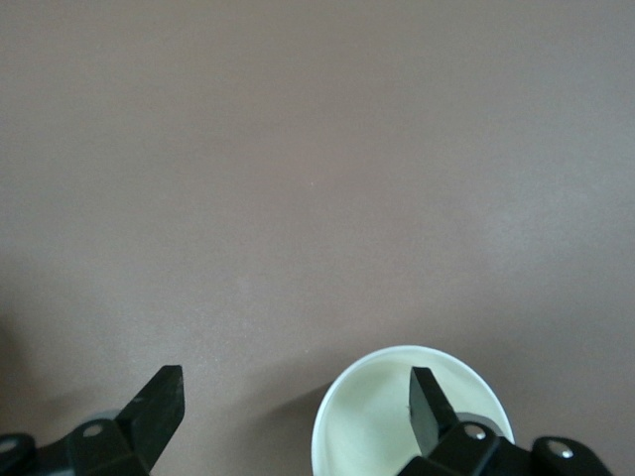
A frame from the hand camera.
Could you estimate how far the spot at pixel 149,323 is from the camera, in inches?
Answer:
9.4
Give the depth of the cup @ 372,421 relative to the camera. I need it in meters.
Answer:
0.203
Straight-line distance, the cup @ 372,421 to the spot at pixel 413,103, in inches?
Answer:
8.6
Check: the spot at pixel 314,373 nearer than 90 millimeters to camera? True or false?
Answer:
false
